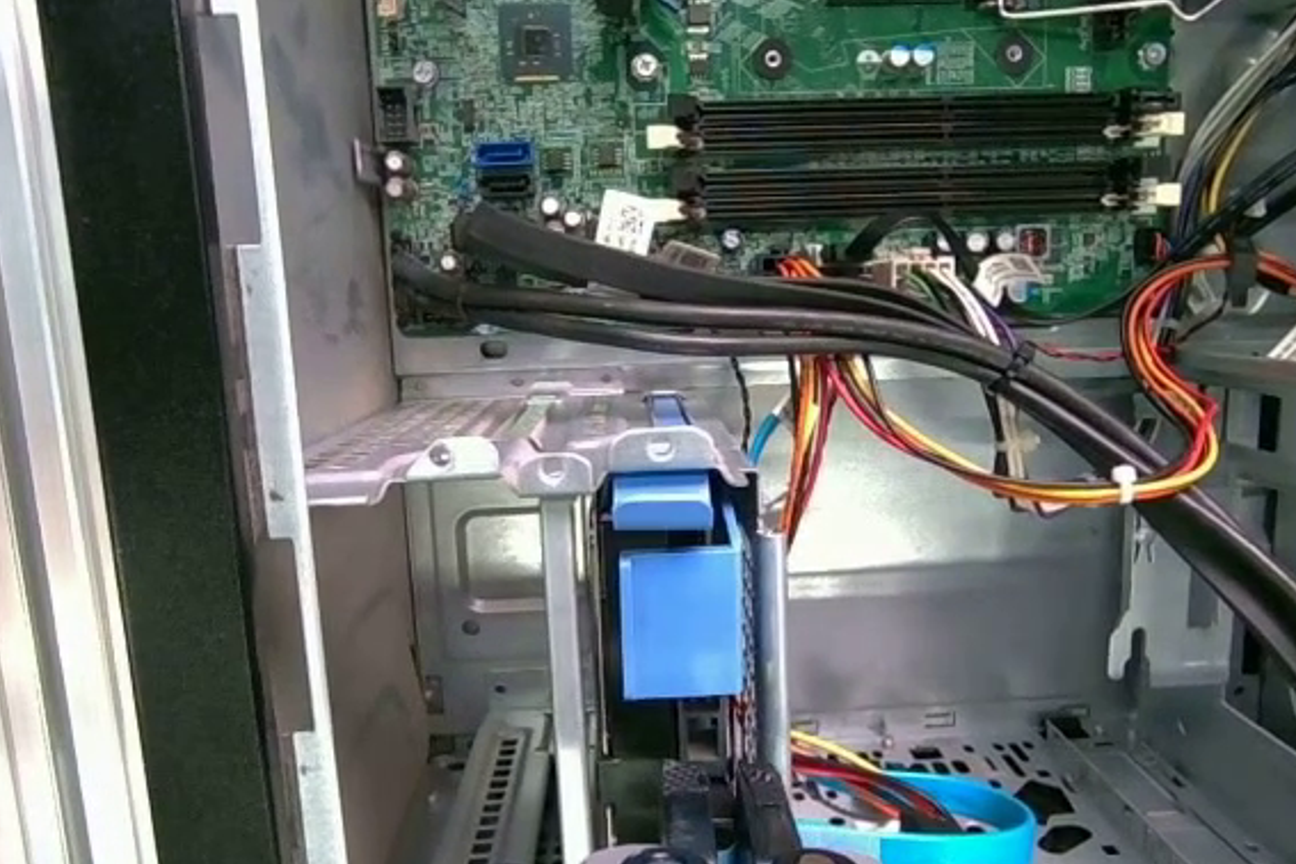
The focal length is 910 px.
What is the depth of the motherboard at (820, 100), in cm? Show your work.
True size ≈ 23.6 cm
Opposite edges: (376, 100), (1173, 100)
Size in the image = 1173 - 376 = 797 px
Depth = focal length × true size / size in the image = 910 × 23.6 / 797 = 26.9 cm
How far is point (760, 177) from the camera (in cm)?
27.3
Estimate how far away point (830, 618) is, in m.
0.32
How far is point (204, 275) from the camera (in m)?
0.13
